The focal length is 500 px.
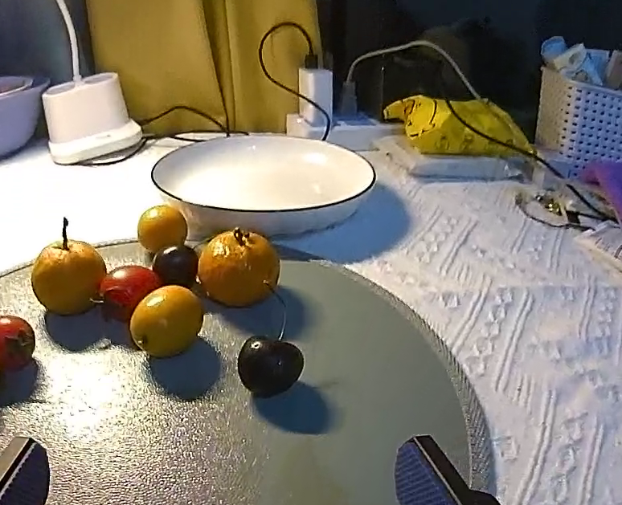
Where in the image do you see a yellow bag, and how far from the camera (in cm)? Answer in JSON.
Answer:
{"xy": [454, 125], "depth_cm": 45.8}

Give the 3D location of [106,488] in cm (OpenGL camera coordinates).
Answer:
(-7.5, -8.9, -16.0)

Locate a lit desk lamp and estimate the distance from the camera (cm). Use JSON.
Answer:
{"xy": [88, 117], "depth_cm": 49.6}

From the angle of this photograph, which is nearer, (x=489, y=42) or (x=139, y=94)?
(x=139, y=94)

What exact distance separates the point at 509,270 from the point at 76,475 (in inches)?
11.55

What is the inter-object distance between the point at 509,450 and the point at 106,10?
55.8 centimetres

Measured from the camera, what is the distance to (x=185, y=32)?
0.501 m

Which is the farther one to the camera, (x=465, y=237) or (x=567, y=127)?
(x=567, y=127)

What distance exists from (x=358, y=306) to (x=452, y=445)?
4.06 inches

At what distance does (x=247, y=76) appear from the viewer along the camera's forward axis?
1.793ft

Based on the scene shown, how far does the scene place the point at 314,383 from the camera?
0.729 feet

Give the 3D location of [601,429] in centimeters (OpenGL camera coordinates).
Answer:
(14.9, -8.1, -20.6)

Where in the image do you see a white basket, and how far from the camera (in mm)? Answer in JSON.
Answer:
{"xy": [587, 113], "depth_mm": 457}

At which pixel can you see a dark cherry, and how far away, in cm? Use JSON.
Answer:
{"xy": [271, 366], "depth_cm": 20.5}

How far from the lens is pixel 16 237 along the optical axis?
0.330 m

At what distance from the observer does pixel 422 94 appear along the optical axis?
52.9 cm

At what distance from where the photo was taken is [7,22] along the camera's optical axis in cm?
49.9

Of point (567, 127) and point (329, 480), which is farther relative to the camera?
point (567, 127)

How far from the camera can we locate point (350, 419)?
0.204 meters

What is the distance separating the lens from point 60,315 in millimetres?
248

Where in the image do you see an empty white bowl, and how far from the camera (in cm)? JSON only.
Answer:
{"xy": [265, 181], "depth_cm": 42.6}

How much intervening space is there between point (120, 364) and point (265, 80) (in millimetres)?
416
